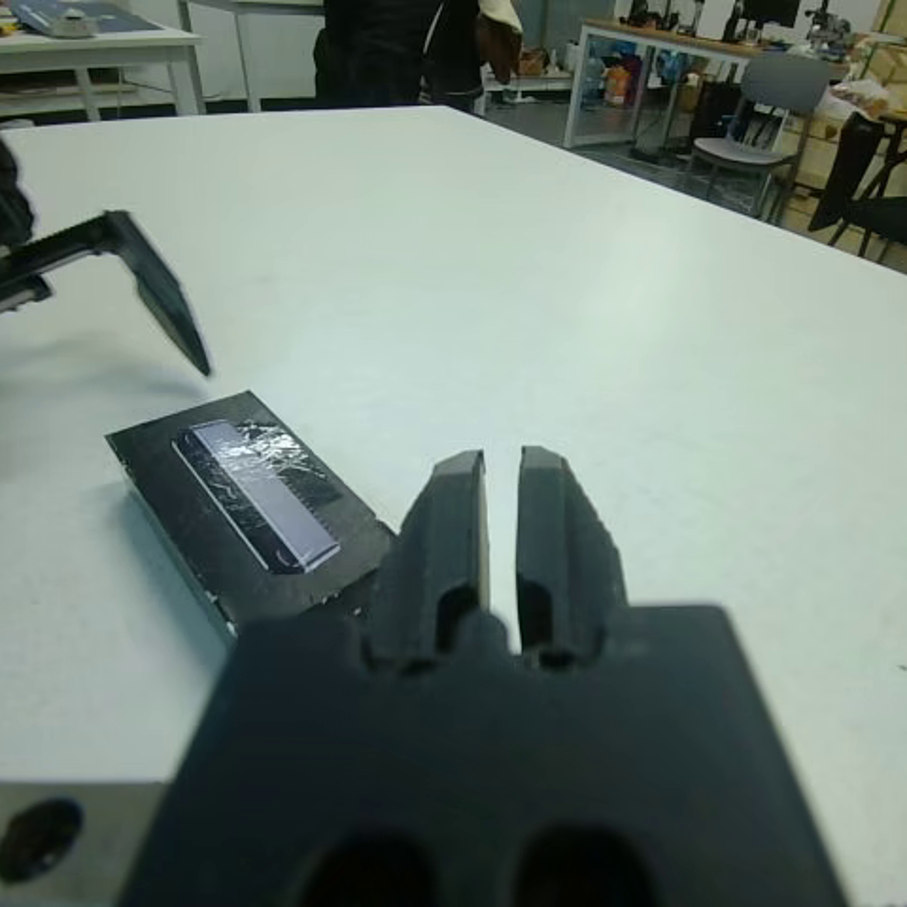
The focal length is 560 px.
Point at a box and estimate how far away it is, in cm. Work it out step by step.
Position in the image: (267, 533)
Endpoints: (174, 559), (326, 467)
Apparent size = √((326 - 174)² + (559 - 467)²) = 178 px
Physical size ≈ 5.6 cm
Distance from the camera = focal length · physical size / apparent size = 560 · 5.6 / 178 = 17.6 cm
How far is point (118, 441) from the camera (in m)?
0.202
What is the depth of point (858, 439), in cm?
29.2
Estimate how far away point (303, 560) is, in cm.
17.2
